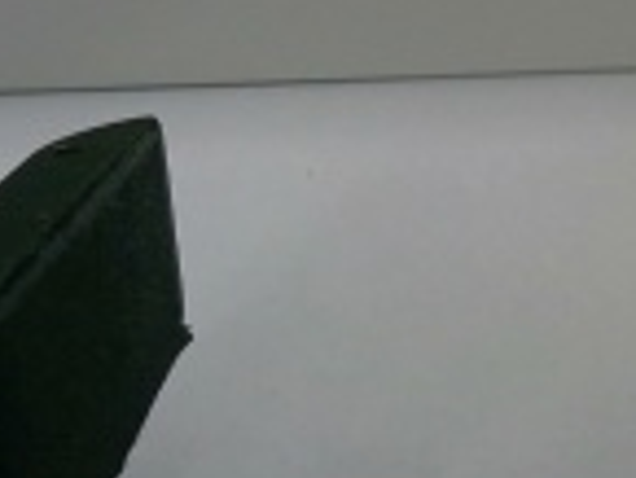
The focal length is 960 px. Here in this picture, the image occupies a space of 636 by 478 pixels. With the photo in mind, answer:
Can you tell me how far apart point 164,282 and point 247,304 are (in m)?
0.078

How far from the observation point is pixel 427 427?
16.0cm

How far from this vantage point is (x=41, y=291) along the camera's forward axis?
3.18 inches

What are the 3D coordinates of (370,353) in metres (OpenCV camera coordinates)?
(0.010, 0.020, 0.172)

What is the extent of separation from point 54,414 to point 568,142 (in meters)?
0.153

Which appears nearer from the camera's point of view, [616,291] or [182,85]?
[616,291]

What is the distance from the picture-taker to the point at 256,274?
18.6 cm

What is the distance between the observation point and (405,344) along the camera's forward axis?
172mm

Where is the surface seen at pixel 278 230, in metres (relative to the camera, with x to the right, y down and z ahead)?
(-0.007, -0.002, 0.194)

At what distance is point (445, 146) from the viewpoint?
0.688ft

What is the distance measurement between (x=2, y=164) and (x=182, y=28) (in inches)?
1.87

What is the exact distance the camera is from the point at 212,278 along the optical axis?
0.611 ft

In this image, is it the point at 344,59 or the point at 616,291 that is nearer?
the point at 616,291

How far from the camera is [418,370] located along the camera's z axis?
0.553 feet

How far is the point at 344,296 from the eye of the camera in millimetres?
181

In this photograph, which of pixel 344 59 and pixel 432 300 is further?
pixel 344 59

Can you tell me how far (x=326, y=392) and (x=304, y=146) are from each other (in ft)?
0.213

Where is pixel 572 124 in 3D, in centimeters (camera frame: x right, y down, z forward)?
(5.9, -2.6, 21.3)

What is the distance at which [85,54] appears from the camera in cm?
22.0
